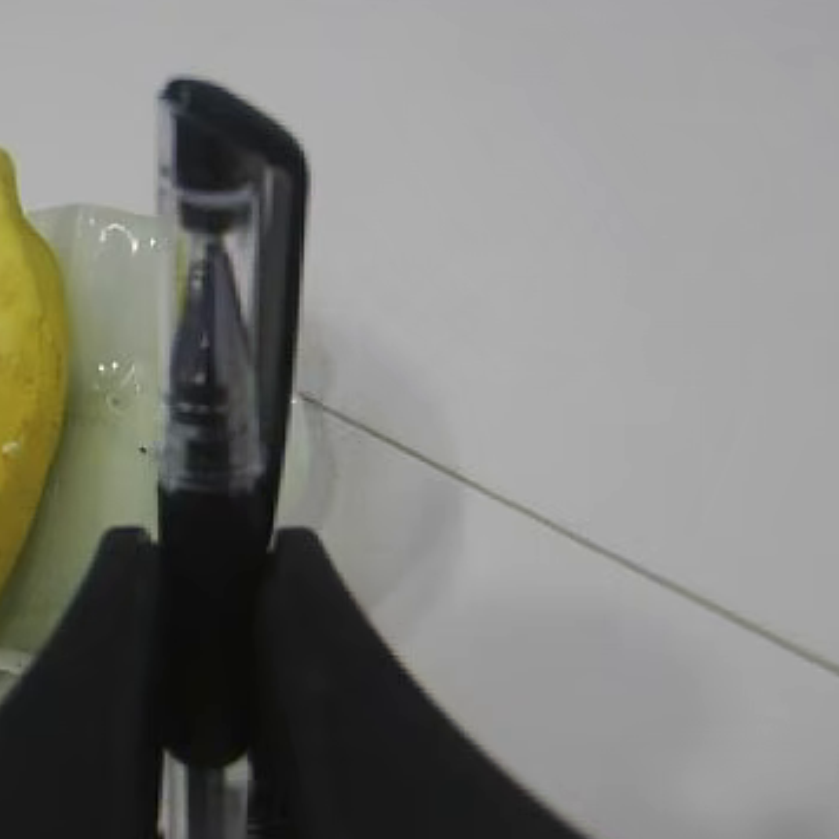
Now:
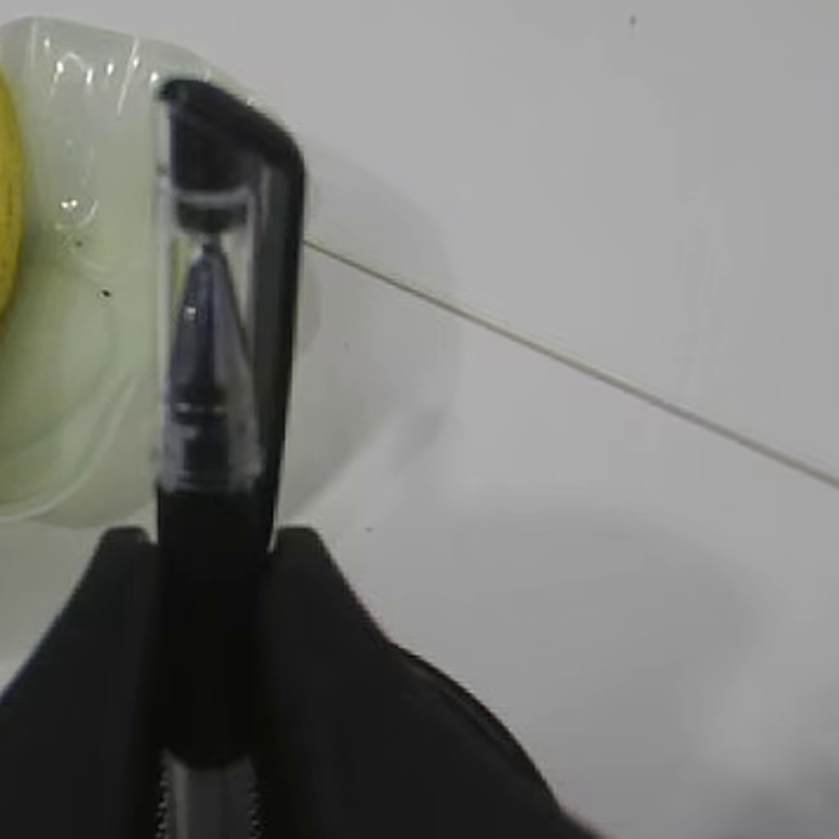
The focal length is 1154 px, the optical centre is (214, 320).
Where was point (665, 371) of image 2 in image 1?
[642, 537]
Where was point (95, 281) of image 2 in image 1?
[132, 438]
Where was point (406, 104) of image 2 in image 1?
[410, 277]
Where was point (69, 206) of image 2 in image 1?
[110, 367]
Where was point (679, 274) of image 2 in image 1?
[654, 447]
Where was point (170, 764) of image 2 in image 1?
moved
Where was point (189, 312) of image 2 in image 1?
moved
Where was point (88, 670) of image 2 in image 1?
on the gripper
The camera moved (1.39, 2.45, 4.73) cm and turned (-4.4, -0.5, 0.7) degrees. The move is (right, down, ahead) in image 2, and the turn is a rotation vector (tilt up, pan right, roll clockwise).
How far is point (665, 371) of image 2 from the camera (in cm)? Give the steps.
Same point in image 1: (642, 537)
Lens distortion: small
Corrected for the turn = (642, 537) rotated by (4.4, 0.5, -0.7) degrees = (651, 442)
Disparity in y = 442 - 371 = 71 px
Pixels from centre = 442 - 320 = 122 px
Depth = (focal length × move down - pixels from centre × move ahead) / disparity = (1154 × 2.45 - 122 × 4.73) / 71 = (2827.3 - 577.06) / 71 = 2250.24 / 71 = 31.7 cm
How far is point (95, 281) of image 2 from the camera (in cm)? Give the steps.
Same point in image 1: (132, 438)
Lens distortion: small
Corrected for the turn = (132, 438) rotated by (4.4, 0.5, -0.7) degrees = (143, 350)
Disparity in y = 350 - 281 = 69 px
Pixels from centre = 350 - 320 = 30 px
Depth = (focal length × move down - pixels from centre × move ahead) / disparity = (1154 × 2.45 - 30 × 4.73) / 69 = (2827.3 - 141.9) / 69 = 2685.4 / 69 = 38.9 cm
